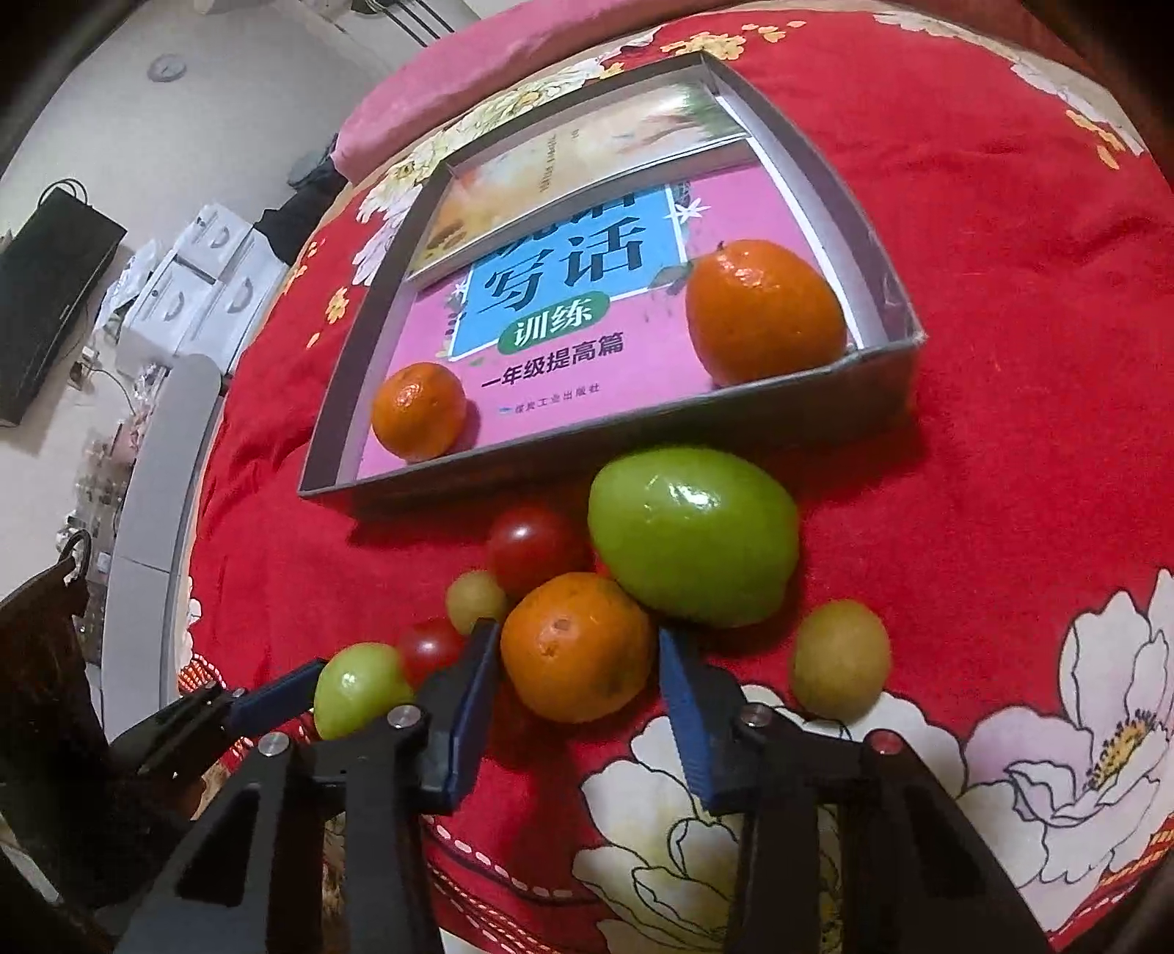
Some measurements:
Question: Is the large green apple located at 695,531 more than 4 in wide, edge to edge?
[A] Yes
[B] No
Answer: [B] No

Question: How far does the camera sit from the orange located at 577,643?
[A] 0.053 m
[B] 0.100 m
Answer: [B] 0.100 m

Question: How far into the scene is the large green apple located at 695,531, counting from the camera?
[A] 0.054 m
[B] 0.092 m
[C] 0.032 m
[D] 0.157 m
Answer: [B] 0.092 m

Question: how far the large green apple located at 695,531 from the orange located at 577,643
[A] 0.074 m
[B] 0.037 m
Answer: [B] 0.037 m

